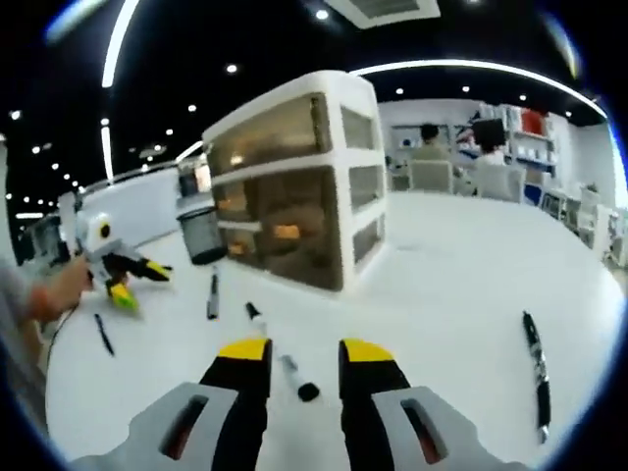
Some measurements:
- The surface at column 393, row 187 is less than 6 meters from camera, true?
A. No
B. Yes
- B
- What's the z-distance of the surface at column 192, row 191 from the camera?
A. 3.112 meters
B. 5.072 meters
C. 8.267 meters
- B
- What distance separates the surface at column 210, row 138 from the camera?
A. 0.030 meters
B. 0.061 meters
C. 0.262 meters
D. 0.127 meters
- C
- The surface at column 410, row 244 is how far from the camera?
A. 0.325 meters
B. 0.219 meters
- A
